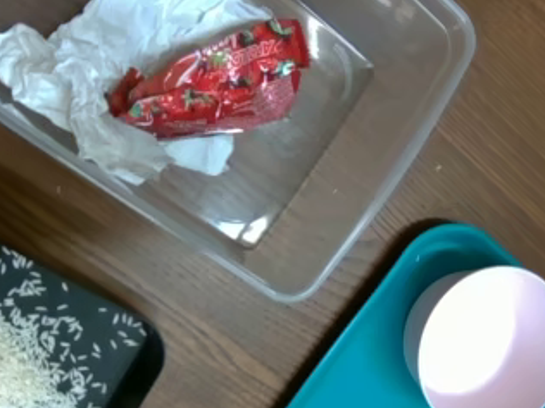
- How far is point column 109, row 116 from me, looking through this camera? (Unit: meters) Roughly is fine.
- The depth is 0.30 meters.
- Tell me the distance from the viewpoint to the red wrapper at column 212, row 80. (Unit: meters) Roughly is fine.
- 0.31 meters, roughly.
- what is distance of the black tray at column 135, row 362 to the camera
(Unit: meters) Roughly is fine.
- About 0.36 meters from the camera.
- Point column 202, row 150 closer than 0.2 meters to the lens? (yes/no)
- no
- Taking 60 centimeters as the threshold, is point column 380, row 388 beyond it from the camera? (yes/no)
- no
